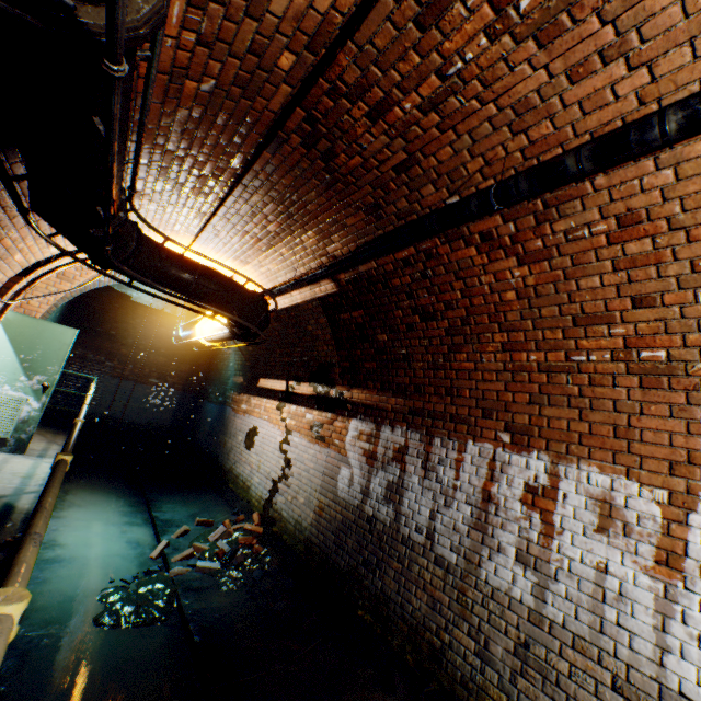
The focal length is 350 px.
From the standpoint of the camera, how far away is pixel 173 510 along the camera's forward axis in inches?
285

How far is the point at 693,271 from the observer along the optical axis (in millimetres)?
2111

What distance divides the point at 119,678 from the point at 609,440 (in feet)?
15.4

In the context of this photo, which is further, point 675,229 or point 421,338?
point 421,338

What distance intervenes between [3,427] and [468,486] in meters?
6.81

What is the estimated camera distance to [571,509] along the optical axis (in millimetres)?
2680

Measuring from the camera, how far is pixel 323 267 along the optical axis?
3955 mm

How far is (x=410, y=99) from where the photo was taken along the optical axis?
7.18 ft

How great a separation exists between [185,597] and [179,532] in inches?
72.9

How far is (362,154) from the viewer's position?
2736mm

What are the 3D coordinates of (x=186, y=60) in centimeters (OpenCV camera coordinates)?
(-102, -180, 218)

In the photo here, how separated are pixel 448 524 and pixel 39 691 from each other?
3742 millimetres

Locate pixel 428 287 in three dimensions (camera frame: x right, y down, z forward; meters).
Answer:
(0.82, -0.66, 3.69)

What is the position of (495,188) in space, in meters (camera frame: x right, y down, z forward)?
(0.91, -1.02, 2.20)

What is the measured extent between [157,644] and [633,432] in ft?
16.3

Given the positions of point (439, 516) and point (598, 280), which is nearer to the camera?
point (598, 280)

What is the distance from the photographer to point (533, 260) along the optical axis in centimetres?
277

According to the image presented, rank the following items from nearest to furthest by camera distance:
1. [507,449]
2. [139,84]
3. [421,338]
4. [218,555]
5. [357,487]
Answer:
[139,84]
[507,449]
[421,338]
[357,487]
[218,555]

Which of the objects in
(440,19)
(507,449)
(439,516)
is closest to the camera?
(440,19)

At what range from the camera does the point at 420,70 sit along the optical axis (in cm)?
201

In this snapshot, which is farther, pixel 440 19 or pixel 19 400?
pixel 19 400

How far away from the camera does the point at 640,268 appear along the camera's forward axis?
2301 millimetres

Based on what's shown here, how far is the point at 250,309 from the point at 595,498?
12.4 ft
